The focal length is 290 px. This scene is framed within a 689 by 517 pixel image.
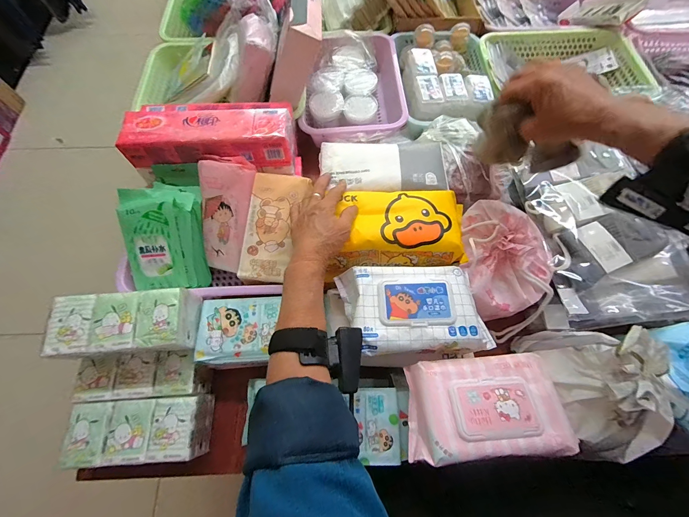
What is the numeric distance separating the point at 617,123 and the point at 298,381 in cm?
39.2

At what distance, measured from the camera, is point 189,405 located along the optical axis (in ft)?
1.285

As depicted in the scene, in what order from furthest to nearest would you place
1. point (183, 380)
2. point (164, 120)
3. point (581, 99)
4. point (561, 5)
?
1. point (561, 5)
2. point (164, 120)
3. point (183, 380)
4. point (581, 99)

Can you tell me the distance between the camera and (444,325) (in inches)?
14.28

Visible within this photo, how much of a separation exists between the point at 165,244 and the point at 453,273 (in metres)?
0.415

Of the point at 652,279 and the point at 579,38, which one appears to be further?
the point at 579,38

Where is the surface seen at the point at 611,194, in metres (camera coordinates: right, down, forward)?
(0.278, -0.067, 0.306)

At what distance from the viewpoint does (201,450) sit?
1.317 ft

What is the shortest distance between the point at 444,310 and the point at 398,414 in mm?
147

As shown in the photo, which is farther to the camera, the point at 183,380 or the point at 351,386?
the point at 183,380

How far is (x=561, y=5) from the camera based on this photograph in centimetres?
83.4

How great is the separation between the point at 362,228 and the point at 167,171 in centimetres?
36.0

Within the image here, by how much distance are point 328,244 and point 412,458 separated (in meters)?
0.263

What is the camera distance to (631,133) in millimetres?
280

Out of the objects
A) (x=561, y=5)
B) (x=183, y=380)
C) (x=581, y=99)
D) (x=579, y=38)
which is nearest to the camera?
(x=581, y=99)

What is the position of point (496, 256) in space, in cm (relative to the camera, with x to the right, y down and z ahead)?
(21.9, -0.2, 42.2)

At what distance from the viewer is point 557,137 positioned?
0.333 m

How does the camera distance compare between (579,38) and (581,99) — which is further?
(579,38)

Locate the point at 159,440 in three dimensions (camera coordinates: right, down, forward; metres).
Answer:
(-0.237, 0.233, 0.376)

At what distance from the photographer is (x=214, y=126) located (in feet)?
1.556

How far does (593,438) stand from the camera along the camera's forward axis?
0.341 m

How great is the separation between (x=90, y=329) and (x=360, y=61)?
0.688 meters

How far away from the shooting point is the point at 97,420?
384 millimetres
